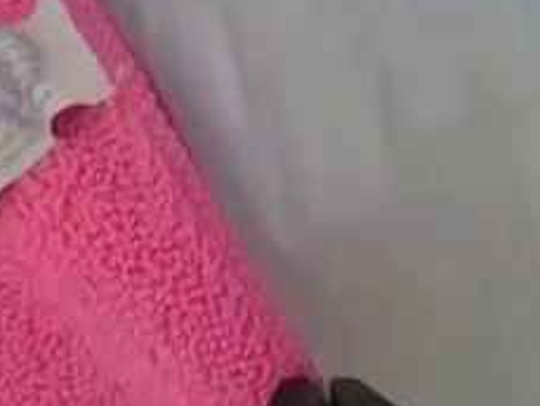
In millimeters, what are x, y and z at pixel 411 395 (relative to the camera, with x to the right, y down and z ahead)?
(26, 35, 137)

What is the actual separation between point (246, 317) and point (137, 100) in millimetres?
42

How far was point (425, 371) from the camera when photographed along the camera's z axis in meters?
0.137

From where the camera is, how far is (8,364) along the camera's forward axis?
0.452ft

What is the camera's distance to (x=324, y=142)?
0.142 m

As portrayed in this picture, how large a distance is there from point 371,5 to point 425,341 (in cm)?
6.1

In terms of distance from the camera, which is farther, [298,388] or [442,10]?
[442,10]

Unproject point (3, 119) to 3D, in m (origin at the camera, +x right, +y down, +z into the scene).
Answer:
(-0.048, -0.015, 0.139)

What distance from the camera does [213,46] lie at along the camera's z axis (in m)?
0.145

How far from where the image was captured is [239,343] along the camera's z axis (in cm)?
12.8

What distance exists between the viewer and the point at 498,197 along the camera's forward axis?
5.45 inches

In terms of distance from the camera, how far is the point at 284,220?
14.2 cm

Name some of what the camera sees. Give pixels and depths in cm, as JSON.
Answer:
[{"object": "white tag", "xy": [17, 97], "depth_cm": 13.9}]

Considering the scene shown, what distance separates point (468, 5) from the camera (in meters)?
0.141

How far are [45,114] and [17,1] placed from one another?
2.1 cm

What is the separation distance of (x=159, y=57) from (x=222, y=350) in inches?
2.20

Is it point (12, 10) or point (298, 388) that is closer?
point (298, 388)

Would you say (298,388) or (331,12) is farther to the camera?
(331,12)
